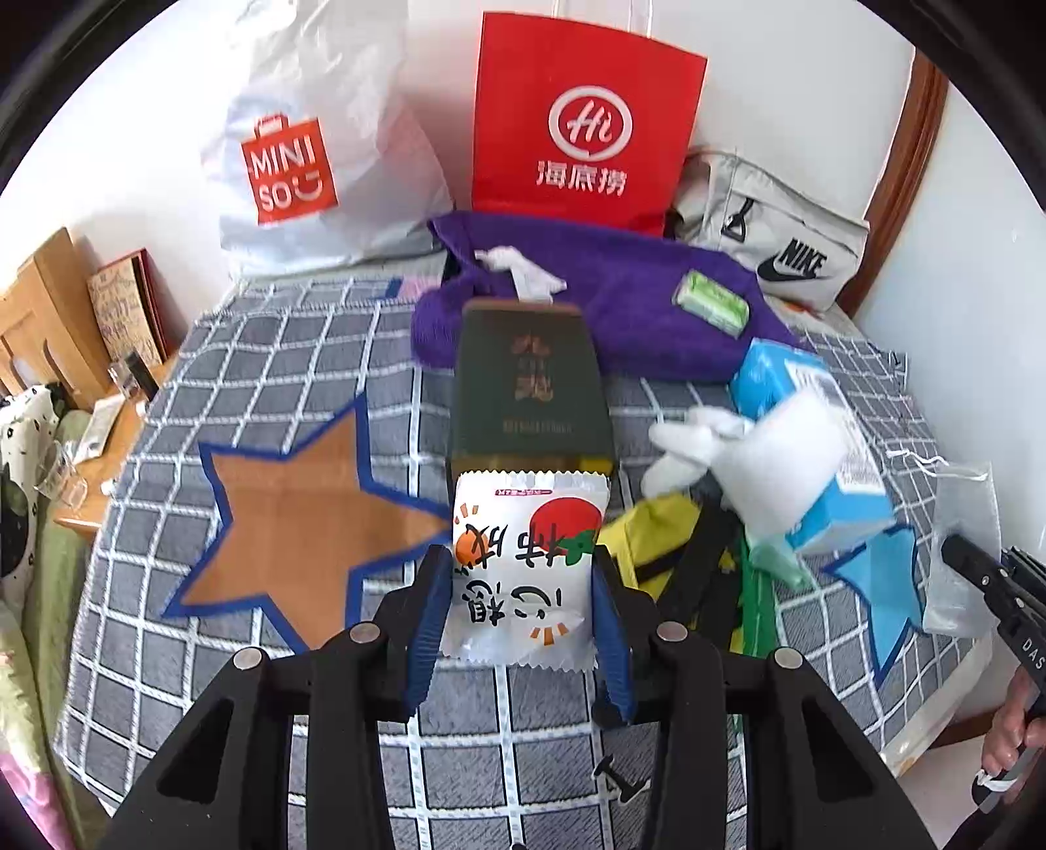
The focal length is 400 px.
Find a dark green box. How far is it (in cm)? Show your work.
Pixel: (533, 386)
Opposite edges: (453, 384), (603, 387)
Size in the image = √((603 − 453)² + (387 − 384)²) = 150 px
Physical size ≈ 7.7 cm
Depth = focal length × physical size ÷ size in the image = 400 × 7.7 ÷ 150 = 20.5 cm
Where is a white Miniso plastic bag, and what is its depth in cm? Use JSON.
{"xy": [308, 151], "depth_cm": 22.1}
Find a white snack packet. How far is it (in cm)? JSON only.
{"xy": [527, 556], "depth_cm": 11.5}
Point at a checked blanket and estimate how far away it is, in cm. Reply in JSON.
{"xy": [262, 367], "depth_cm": 26.8}
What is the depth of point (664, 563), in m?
0.20
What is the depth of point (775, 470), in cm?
16.7
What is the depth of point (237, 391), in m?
0.25
